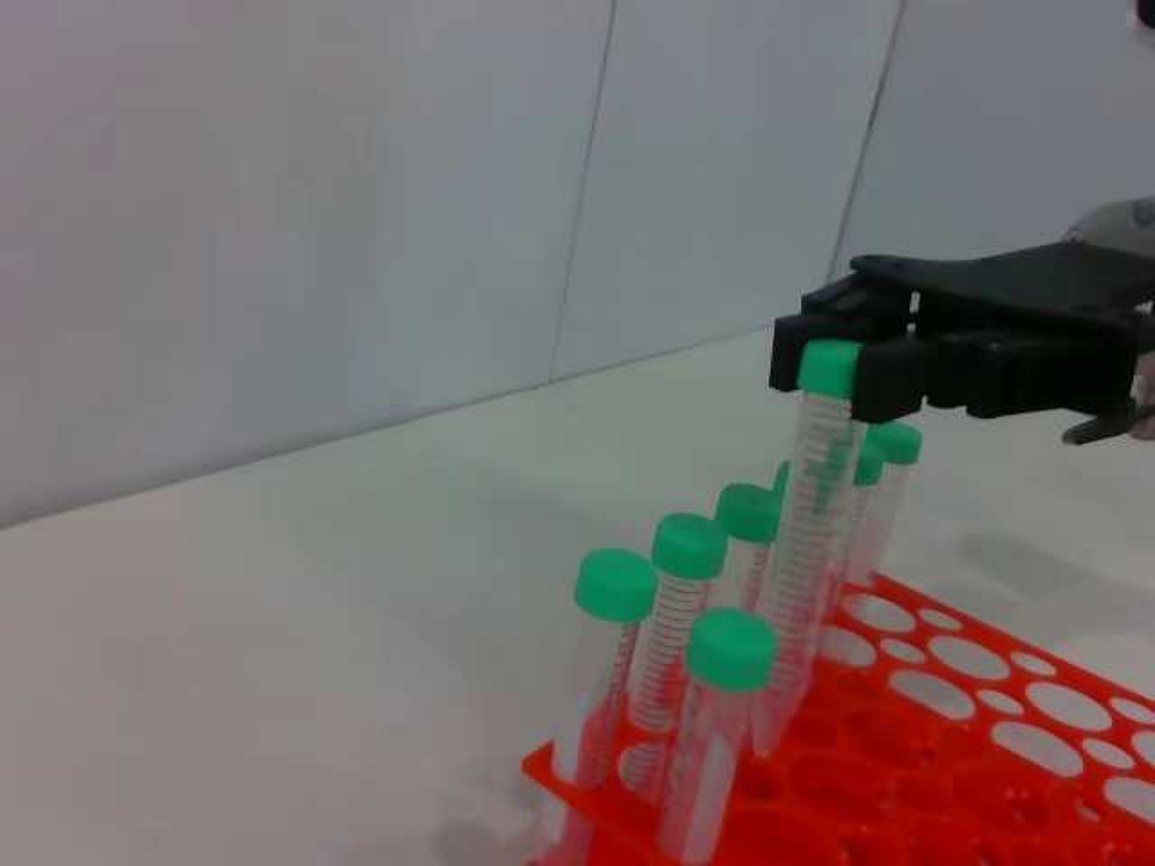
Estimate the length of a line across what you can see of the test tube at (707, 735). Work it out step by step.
Real size ~ 1.7 cm
Edges: (678, 728), (743, 745)
Size in the image = sqrt((743 - 678)**2 + (745 - 728)**2) = 67 px
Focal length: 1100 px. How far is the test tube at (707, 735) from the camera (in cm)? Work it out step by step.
Depth = focal length * real size / size in the image = 1100 * 1.7 / 67 = 27.9 cm
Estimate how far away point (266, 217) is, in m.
0.520
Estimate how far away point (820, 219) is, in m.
0.936
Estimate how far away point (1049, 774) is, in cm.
34.7
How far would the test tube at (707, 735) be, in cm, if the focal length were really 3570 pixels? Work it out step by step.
Depth = focal length * real size / size in the image = 3570 * 1.7 / 67 = 90.6 cm
